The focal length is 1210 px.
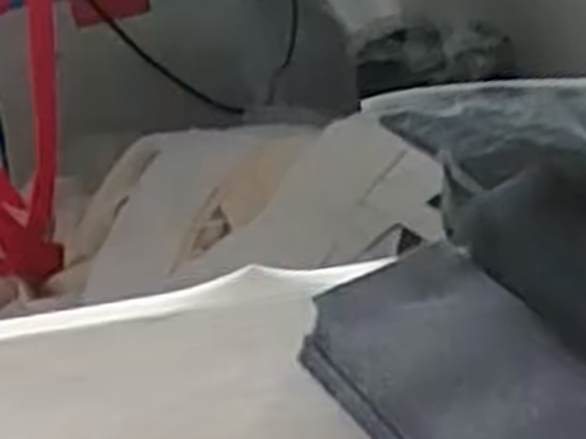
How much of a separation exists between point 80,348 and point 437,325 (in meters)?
0.208

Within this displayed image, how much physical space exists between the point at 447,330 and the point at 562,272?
0.218ft

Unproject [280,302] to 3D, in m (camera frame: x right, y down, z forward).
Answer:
(-0.007, 0.047, 0.685)

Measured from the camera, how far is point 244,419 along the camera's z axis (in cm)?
62.0

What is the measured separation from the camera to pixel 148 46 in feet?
6.918

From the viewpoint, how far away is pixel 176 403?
63.7 cm

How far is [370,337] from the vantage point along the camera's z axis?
23.24 inches

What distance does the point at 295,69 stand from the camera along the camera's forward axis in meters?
1.996

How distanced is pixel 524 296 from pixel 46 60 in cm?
73.2

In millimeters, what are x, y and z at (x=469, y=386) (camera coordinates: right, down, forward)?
(81, 76, 555)

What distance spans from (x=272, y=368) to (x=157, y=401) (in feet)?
0.206

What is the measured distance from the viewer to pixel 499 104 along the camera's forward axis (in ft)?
3.354

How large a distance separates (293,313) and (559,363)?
0.543 ft

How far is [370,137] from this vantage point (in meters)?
1.286

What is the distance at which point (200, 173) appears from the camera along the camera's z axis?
1293mm

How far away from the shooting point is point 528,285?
0.605 meters

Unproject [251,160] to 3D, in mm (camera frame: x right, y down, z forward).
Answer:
(-45, -64, 1299)
